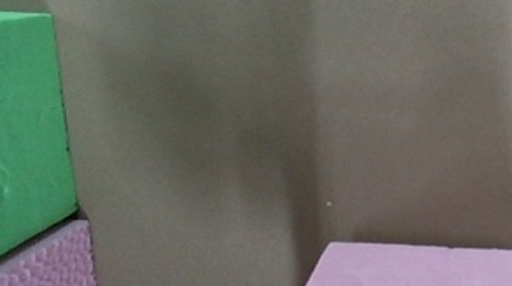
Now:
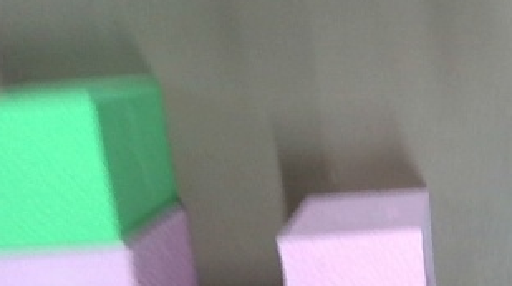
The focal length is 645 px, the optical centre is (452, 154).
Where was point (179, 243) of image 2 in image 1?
[67, 280]
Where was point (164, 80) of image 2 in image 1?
[60, 15]
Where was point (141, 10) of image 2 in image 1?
out of view
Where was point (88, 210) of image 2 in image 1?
out of view
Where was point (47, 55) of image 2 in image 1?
out of view
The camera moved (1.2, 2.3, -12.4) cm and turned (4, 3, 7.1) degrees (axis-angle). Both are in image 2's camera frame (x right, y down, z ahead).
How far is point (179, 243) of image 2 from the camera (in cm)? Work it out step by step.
Same point in image 1: (67, 280)
Lens distortion: too large to triangulate
Depth ~ 30.5 cm
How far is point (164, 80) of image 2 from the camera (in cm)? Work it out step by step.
Same point in image 1: (60, 15)
Lens distortion: small
Corrected for the turn = (60, 15) rotated by (-4, -3, -7.1) degrees = (5, 110)
Disparity in x = 5 - 164 = -159 px
Pixels from centre = 5 - 452 = -447 px
Depth = (focal length * move right - pixels from centre * move ahead) / disparity = (645 * 1.2 - (-447) * (-12.4)) / (-159) = (774 - 5542.8) / (-159) = -4768.8 / (-159) = 30.0 cm
